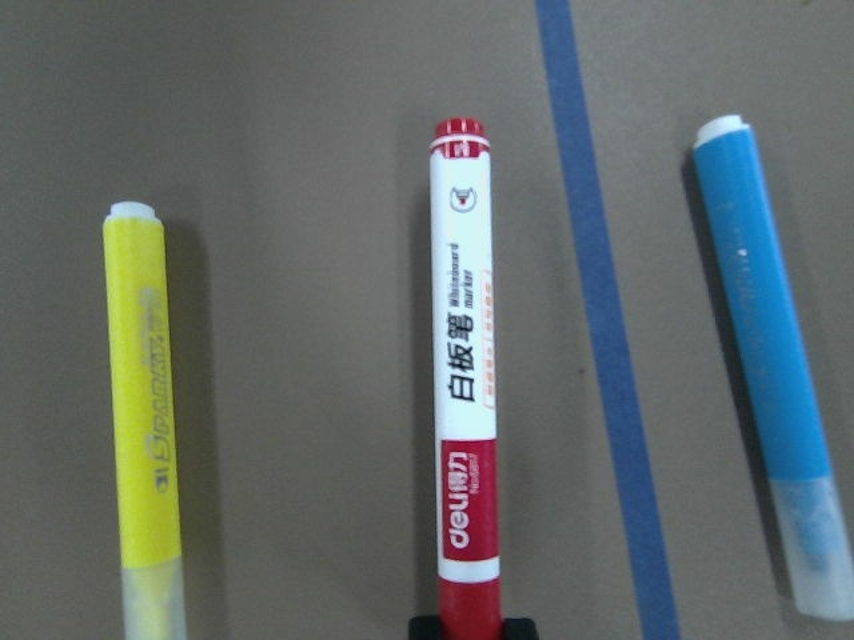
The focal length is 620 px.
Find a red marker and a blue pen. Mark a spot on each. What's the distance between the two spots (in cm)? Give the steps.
Red marker: pixel (461, 207), depth ≈ 14.8 cm
Blue pen: pixel (769, 339), depth ≈ 16.2 cm
Offset in the image plane ≈ 8.7 cm
Depth offset = 16.2 − 14.8 = 1.4 cm
Straight-line distance = √(offset in the image plane² + depth offset²) = √(8.7² + 1.4²) = 8.8 cm
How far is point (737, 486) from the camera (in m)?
0.170
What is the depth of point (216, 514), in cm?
17.4
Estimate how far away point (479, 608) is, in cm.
14.2
